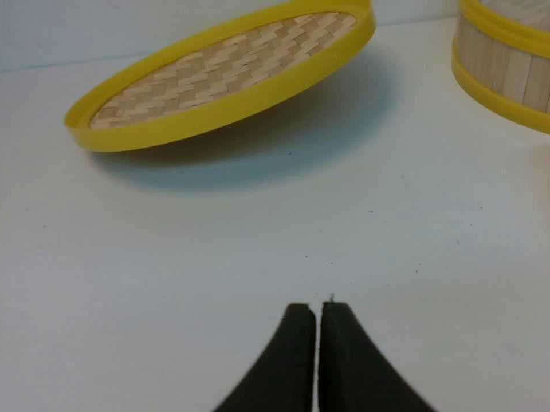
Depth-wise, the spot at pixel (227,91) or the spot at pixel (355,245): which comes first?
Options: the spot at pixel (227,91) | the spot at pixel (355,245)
the spot at pixel (355,245)
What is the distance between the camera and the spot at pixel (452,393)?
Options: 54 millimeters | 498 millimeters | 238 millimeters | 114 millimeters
238 millimeters
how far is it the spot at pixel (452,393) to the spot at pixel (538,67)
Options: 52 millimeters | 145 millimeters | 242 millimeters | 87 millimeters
242 millimeters
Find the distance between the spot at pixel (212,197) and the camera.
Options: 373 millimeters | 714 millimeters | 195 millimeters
373 millimeters
